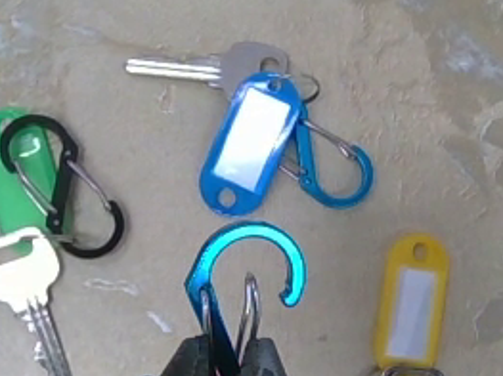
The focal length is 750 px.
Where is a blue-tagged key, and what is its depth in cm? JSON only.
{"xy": [264, 111], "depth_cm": 23.7}
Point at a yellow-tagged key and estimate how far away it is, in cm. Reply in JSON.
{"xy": [417, 262], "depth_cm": 24.8}
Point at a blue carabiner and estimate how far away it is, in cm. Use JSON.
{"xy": [306, 167], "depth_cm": 24.3}
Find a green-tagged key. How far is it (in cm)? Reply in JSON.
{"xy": [18, 214], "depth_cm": 23.4}
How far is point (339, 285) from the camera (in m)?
0.247
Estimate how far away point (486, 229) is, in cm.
25.4
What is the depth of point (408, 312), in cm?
24.6
